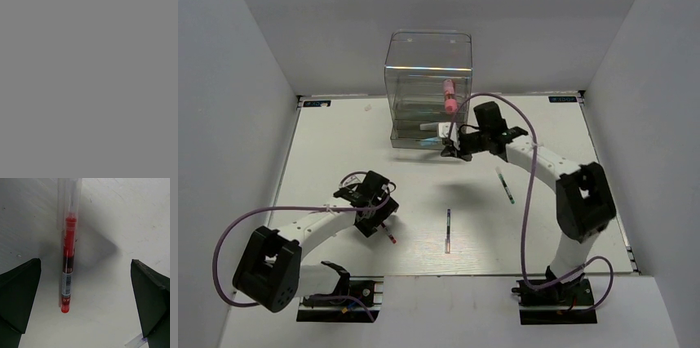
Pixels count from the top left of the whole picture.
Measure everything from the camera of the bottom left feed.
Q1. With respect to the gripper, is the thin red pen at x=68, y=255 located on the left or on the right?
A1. left

